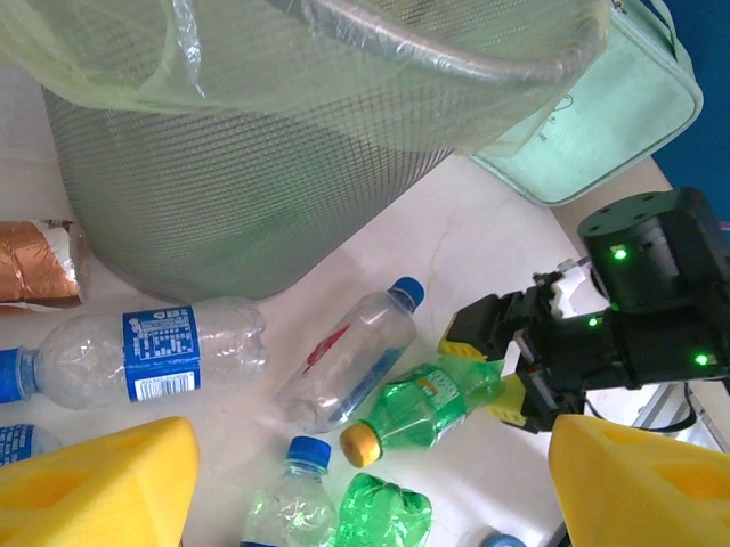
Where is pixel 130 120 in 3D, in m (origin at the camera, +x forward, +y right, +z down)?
(0.173, -0.091, -0.059)

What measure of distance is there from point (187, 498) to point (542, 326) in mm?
298

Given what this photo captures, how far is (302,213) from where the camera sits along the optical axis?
21.9 cm

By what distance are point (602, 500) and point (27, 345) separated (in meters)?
0.33

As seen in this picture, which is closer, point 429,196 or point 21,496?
point 21,496

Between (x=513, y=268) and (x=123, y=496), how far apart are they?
0.54m

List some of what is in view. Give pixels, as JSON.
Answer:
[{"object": "clear bottle", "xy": [160, 348]}]

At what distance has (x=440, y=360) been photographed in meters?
0.39

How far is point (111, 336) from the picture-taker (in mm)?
261

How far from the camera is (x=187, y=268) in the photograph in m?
0.28

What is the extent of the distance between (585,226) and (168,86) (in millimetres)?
258

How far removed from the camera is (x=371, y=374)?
1.131ft

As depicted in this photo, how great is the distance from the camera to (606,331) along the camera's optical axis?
0.980ft

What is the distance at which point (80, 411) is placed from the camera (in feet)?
0.93

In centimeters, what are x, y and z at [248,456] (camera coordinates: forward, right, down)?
(32.0, -8.4, 13.2)

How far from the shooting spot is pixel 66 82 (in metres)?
0.16

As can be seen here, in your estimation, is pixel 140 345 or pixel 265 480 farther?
pixel 265 480

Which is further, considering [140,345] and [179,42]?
[140,345]
